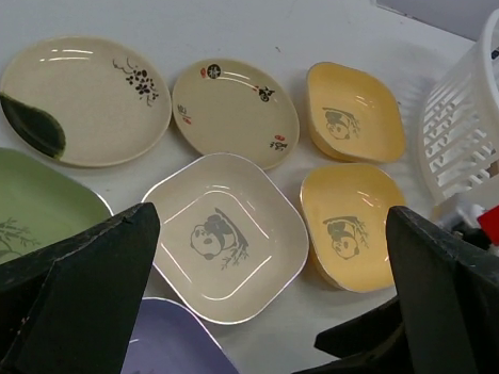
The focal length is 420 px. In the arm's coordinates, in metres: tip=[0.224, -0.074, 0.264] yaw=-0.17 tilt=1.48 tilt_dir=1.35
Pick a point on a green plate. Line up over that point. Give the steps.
Green plate: at (14, 206)
Where the gripper would land: (139, 339)
Offset right in the picture ≈ -0.118 m
Offset up in the picture ≈ 0.092 m
Picture right, in the arm's axes = (cos(yaw), sin(yaw)) = (cos(-0.17), sin(-0.17)) = (0.986, -0.169)
Picture up, in the arm's axes = (-sin(yaw), cos(yaw)) = (0.169, 0.986)
Move = offset right × picture right + offset up × picture up = -0.118 × (0.986, -0.169) + 0.092 × (0.169, 0.986) = (-0.101, 0.111) m
Target = tip + move = (0.224, -0.074) + (-0.101, 0.111) = (0.123, 0.037) m
Length of the move = √((-0.101)² + 0.111²) = 0.150 m
Lined up before the move (within 0.02 m)? 0.150 ≥ 0.02, so no
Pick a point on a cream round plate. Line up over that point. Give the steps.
Cream round plate: at (85, 99)
Where the gripper would land: (139, 339)
Offset right in the picture ≈ -0.093 m
Offset up in the picture ≈ 0.213 m
Picture right, in the arm's axes = (cos(yaw), sin(yaw)) = (cos(-0.17), sin(-0.17)) = (0.986, -0.169)
Picture up, in the arm's axes = (-sin(yaw), cos(yaw)) = (0.169, 0.986)
Move = offset right × picture right + offset up × picture up = -0.093 × (0.986, -0.169) + 0.213 × (0.169, 0.986) = (-0.056, 0.226) m
Target = tip + move = (0.224, -0.074) + (-0.056, 0.226) = (0.168, 0.152) m
Length of the move = √((-0.056)² + 0.226²) = 0.233 m
Lined up before the move (within 0.02 m)? 0.233 ≥ 0.02, so no
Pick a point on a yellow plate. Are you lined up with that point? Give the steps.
Yellow plate: at (347, 199)
Where the gripper would land: (139, 339)
Offset right in the picture ≈ 0.206 m
Offset up in the picture ≈ 0.174 m
Picture right, in the arm's axes = (cos(yaw), sin(yaw)) = (cos(-0.17), sin(-0.17)) = (0.986, -0.169)
Picture up, in the arm's axes = (-sin(yaw), cos(yaw)) = (0.169, 0.986)
Move = offset right × picture right + offset up × picture up = 0.206 × (0.986, -0.169) + 0.174 × (0.169, 0.986) = (0.233, 0.137) m
Target = tip + move = (0.224, -0.074) + (0.233, 0.137) = (0.457, 0.063) m
Length of the move = √(0.233² + 0.137²) = 0.270 m
Lined up (within 0.02 m)? 0.270 ≥ 0.02, so no
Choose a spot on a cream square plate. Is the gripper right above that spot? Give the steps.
Cream square plate: at (232, 242)
Where the gripper would land: (139, 339)
Offset right in the picture ≈ 0.073 m
Offset up in the picture ≈ 0.098 m
Picture right, in the arm's axes = (cos(yaw), sin(yaw)) = (cos(-0.17), sin(-0.17)) = (0.986, -0.169)
Picture up, in the arm's axes = (-sin(yaw), cos(yaw)) = (0.169, 0.986)
Move = offset right × picture right + offset up × picture up = 0.073 × (0.986, -0.169) + 0.098 × (0.169, 0.986) = (0.089, 0.084) m
Target = tip + move = (0.224, -0.074) + (0.089, 0.084) = (0.313, 0.010) m
Length of the move = √(0.089² + 0.084²) = 0.122 m
Lined up (within 0.02 m)? 0.122 ≥ 0.02, so no
